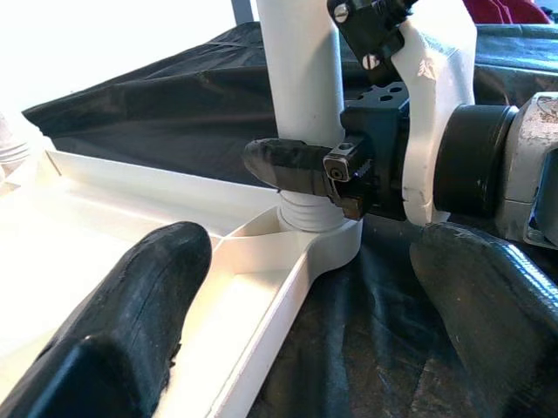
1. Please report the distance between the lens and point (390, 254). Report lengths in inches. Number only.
8.7
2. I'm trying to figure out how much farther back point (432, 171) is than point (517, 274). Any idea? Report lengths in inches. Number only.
2.6
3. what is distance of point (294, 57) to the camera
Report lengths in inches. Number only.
6.3
